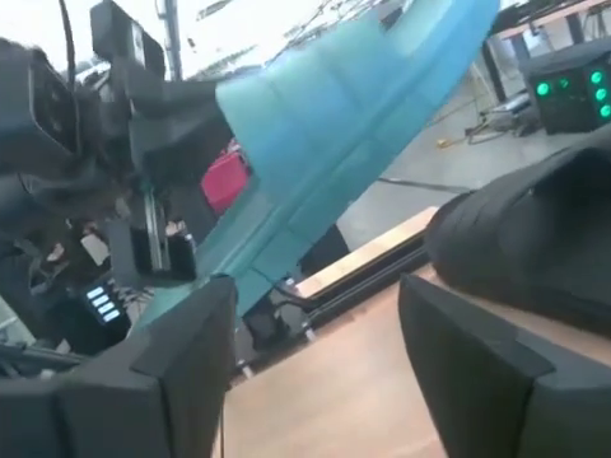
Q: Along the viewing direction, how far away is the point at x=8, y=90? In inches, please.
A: 7.8
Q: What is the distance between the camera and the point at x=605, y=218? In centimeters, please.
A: 24.6
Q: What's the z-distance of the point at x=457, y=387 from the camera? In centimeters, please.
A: 7.9
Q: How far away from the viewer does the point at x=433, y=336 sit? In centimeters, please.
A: 8.8
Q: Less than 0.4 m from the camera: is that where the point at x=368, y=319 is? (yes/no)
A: yes
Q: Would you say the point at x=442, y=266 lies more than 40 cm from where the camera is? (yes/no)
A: no
